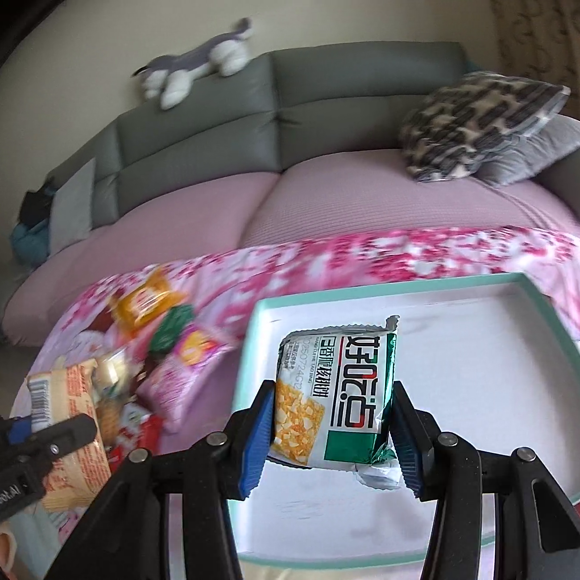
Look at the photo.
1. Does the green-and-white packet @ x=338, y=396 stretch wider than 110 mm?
no
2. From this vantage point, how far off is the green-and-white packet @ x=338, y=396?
about 103 mm
